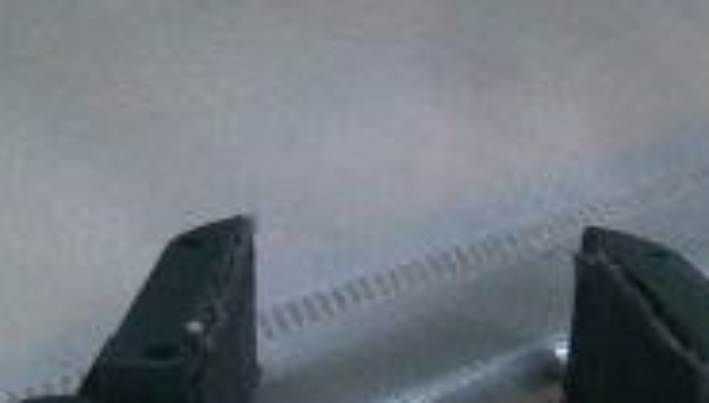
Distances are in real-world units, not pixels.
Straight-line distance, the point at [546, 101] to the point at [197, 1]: 2 inches.
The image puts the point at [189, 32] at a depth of 5 inches.
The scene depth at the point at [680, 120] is 6 inches.
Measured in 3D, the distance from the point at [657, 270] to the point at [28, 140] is 3 inches.
